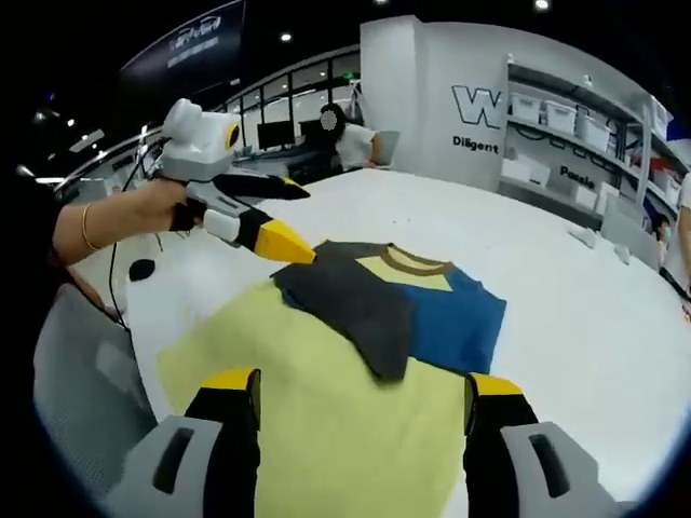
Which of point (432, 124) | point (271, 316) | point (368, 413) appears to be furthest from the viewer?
point (432, 124)

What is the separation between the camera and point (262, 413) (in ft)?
0.59

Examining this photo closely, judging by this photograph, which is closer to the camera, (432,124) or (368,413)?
(368,413)

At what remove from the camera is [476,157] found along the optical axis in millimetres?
2054

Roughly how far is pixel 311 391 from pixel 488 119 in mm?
2746

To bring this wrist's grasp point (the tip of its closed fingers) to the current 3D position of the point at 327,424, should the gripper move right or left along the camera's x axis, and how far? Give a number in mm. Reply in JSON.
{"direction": "left", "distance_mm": 40}

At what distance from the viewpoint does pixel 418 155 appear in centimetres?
238.3

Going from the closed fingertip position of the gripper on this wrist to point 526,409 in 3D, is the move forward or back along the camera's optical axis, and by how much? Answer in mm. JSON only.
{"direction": "back", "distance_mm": 70}

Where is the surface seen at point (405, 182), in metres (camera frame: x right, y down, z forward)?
(0.198, -0.367, 0.890)

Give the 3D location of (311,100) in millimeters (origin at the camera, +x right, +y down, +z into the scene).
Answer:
(-814, -2975, 3116)

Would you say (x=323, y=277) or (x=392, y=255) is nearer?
(x=323, y=277)

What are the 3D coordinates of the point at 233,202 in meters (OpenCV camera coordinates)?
(-0.101, -0.056, 0.160)

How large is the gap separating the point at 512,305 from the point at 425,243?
0.720 feet

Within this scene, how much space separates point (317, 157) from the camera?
221.7cm

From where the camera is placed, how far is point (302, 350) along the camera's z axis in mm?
249

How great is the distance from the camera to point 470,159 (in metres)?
2.11

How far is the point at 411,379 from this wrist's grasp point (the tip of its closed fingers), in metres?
0.12

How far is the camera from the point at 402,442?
0.522 feet

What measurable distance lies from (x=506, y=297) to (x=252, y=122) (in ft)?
18.61

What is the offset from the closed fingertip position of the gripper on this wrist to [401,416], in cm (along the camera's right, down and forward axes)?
(3.0, 8.3, 5.5)

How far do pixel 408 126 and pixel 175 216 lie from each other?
2.51m

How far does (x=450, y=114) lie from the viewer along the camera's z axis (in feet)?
6.40

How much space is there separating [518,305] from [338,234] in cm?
38.0

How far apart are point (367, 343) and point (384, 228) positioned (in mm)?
320

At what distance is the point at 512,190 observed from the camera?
184.6 centimetres

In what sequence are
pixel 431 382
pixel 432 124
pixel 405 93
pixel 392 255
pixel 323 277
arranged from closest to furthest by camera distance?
1. pixel 431 382
2. pixel 323 277
3. pixel 392 255
4. pixel 405 93
5. pixel 432 124

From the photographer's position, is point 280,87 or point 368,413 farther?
point 280,87
